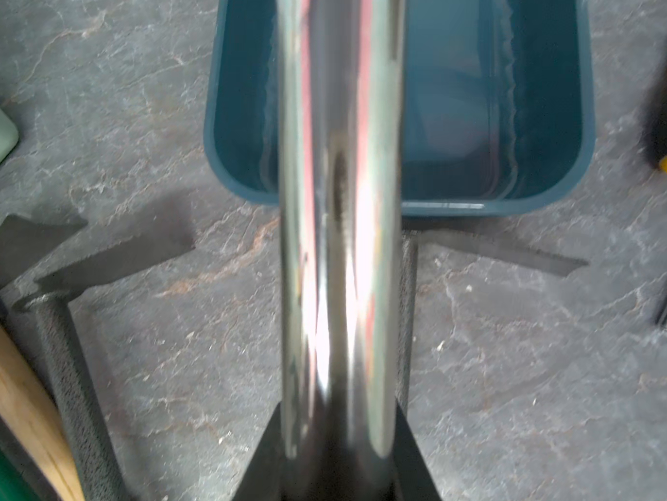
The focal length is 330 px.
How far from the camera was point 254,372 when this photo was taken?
0.876 ft

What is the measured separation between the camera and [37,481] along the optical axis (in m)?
0.269

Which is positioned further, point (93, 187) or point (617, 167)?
point (93, 187)

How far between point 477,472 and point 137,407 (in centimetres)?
26.9

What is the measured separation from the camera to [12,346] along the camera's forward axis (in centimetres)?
27.9

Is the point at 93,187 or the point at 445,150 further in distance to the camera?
the point at 93,187

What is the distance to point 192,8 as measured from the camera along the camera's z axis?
0.333 meters

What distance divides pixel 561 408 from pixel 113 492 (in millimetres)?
321

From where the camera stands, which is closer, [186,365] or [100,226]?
[186,365]

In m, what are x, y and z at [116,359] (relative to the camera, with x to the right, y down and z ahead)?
(-0.185, 0.086, 0.280)

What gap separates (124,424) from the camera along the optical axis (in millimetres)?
271

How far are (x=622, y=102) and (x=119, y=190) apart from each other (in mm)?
451

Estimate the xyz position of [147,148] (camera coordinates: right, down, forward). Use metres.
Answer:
(-0.179, -0.092, 0.311)

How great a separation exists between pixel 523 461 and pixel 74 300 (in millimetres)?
387

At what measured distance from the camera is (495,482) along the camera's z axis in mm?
238

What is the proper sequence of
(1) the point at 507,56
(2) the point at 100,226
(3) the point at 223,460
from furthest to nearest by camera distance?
1. (2) the point at 100,226
2. (1) the point at 507,56
3. (3) the point at 223,460

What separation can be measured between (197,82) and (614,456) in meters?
0.448

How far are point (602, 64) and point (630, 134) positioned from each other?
6.3 centimetres

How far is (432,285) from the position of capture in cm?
26.4

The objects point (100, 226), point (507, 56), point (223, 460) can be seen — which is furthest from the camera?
point (100, 226)

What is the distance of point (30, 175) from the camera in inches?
12.55

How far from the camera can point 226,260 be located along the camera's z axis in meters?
0.285

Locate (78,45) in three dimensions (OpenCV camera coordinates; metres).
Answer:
(-0.270, -0.203, 0.340)
